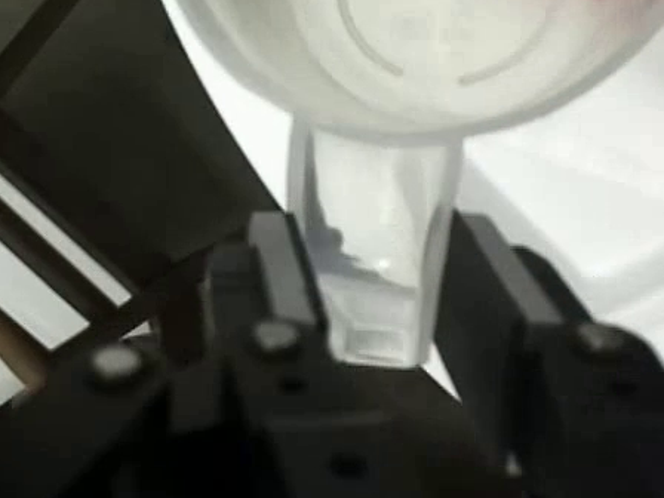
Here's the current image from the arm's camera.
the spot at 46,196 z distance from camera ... 1.158m
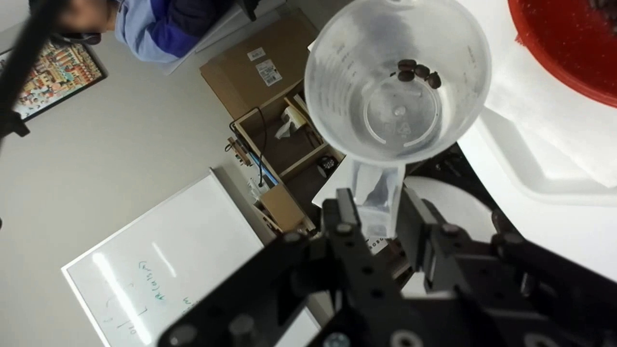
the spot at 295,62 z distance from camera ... 2.248m
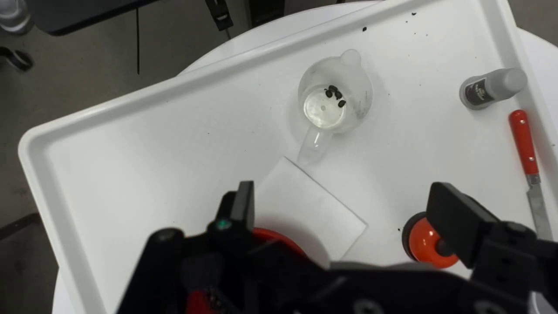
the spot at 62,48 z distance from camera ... 1.256m
